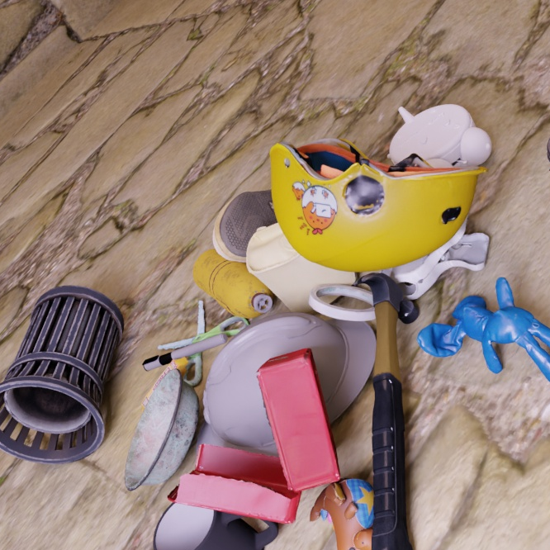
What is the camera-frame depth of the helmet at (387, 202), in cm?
85.4
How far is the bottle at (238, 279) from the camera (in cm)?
109.4
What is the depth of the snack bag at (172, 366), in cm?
105.6
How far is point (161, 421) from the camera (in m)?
0.93
